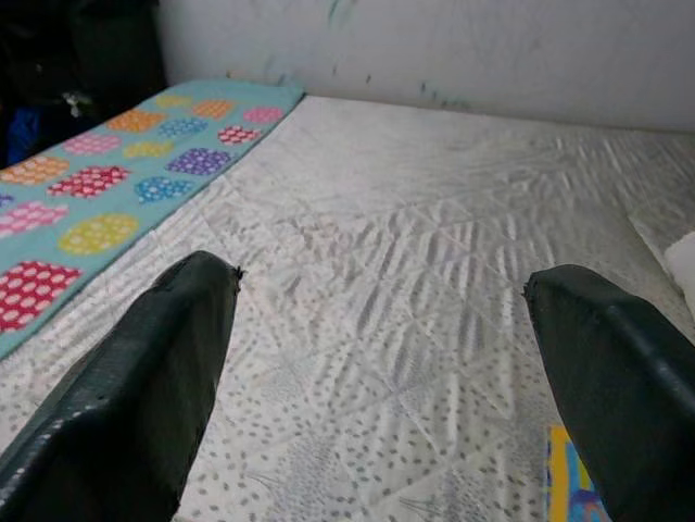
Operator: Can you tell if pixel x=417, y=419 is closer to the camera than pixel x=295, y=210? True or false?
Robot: true
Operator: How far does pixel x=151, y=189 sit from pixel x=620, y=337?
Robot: around 990 mm
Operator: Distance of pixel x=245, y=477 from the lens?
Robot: around 447 mm
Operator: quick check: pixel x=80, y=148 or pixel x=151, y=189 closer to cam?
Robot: pixel x=151, y=189
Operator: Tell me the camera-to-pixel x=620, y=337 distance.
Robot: around 71 mm
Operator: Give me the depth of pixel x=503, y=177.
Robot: around 1004 mm
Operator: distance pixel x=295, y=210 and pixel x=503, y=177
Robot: around 480 mm
